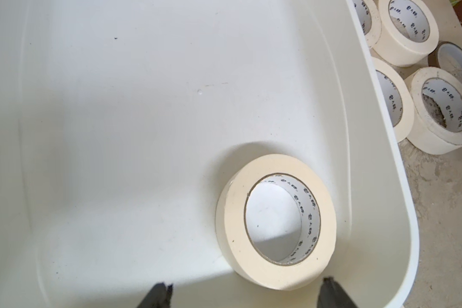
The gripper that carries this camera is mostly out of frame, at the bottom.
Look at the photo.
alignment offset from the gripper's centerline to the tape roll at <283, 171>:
3.3 centimeters to the right, then 7.0 centimeters down
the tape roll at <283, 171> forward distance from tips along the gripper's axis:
18.0 centimeters
